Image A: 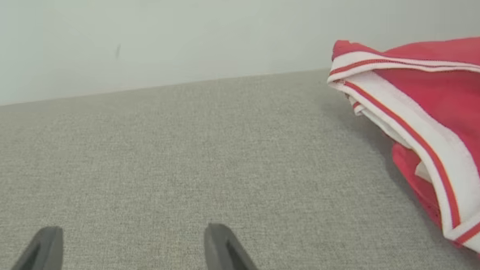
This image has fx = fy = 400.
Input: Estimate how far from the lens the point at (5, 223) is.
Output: 238 millimeters
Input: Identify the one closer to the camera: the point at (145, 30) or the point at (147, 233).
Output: the point at (147, 233)
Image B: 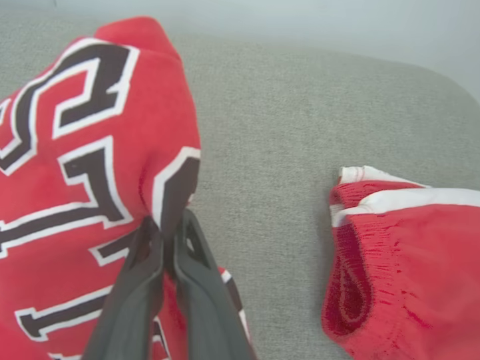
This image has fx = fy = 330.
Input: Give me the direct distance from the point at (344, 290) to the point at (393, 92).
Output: 222 millimeters
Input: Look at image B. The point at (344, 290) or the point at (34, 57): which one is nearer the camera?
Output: the point at (344, 290)
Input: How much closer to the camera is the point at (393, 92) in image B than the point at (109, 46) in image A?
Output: 228 millimeters
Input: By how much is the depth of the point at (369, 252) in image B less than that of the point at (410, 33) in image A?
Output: 433 millimeters
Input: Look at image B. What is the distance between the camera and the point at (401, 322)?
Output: 176 millimeters
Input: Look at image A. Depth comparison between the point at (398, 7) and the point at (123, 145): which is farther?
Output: the point at (398, 7)
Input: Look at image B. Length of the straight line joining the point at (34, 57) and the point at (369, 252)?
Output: 288 millimeters
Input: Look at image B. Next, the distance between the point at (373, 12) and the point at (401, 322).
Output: 411 millimeters
